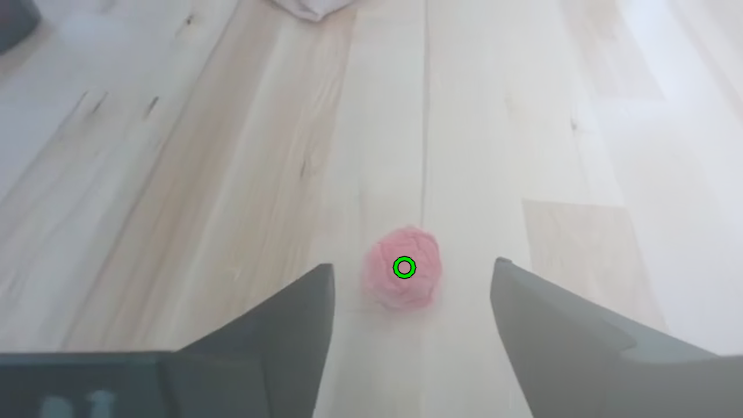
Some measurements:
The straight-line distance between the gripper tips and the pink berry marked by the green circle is 19 mm.
